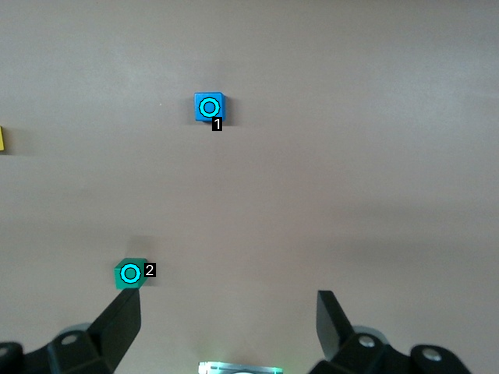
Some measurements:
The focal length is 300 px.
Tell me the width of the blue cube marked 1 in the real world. Around 2.2in
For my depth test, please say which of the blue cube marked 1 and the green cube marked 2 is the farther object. The green cube
